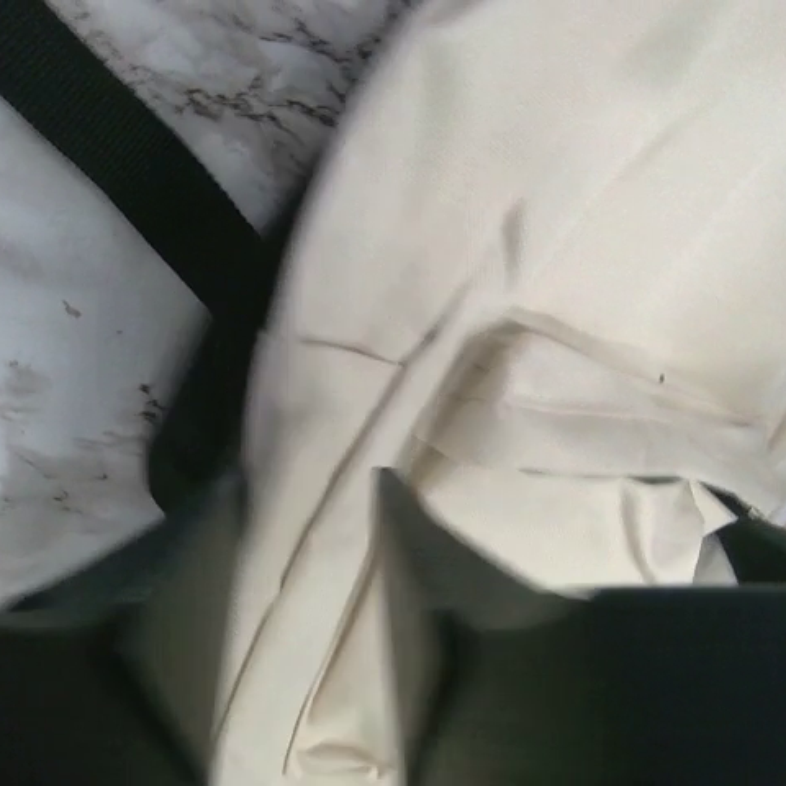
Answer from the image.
How far off are the gripper fingertips from the black strap at pixel [13, 41] (inches)? Round it. -> 5
